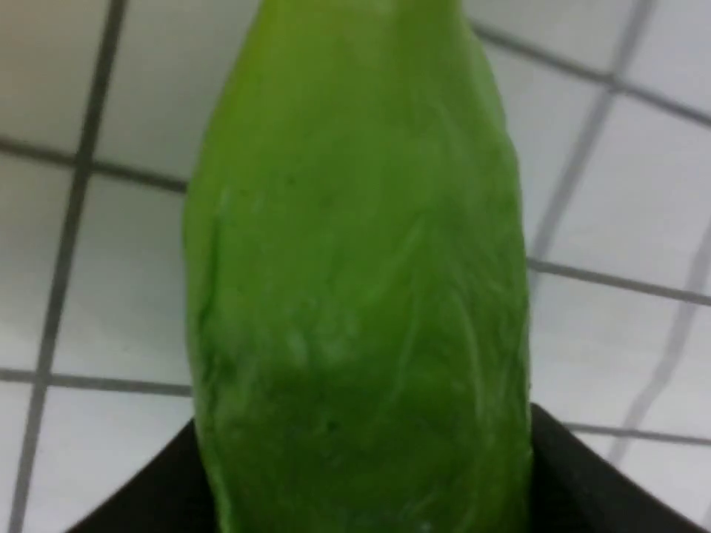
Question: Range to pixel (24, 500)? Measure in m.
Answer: About 0.125 m

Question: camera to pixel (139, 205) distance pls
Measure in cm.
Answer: About 11.7 cm

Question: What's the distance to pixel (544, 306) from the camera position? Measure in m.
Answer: About 0.155 m

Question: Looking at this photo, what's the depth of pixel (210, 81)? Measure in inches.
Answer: About 4.5 in

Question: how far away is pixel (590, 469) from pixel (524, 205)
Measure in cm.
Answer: About 6.9 cm

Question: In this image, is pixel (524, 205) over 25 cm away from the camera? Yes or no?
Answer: No

